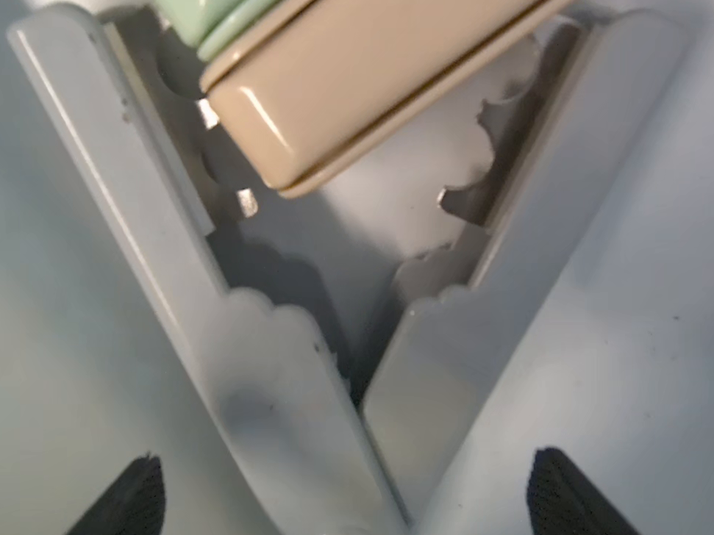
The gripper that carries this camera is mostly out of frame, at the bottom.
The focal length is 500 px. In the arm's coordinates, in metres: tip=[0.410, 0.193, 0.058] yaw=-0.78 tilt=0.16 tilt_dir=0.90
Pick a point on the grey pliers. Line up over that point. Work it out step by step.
Grey pliers: at (293, 403)
Spot straight below the gripper: (347, 443)
Offset right in the picture ≈ -0.011 m
Offset up in the picture ≈ 0.010 m
Picture right, in the arm's axes = (cos(yaw), sin(yaw)) = (cos(-0.78), sin(-0.78)) = (0.711, -0.703)
Picture up, in the arm's axes = (-sin(yaw), cos(yaw)) = (0.703, 0.711)
Move = offset right × picture right + offset up × picture up = -0.011 × (0.711, -0.703) + 0.010 × (0.703, 0.711) = (-0.001, 0.015) m
Target = tip + move = (0.410, 0.193) + (-0.001, 0.015) = (0.409, 0.208) m
Distance to move = √((-0.001)² + 0.015²) = 0.015 m
Lined up to begin with (within 0.02 m)? 0.015 < 0.02, so yes
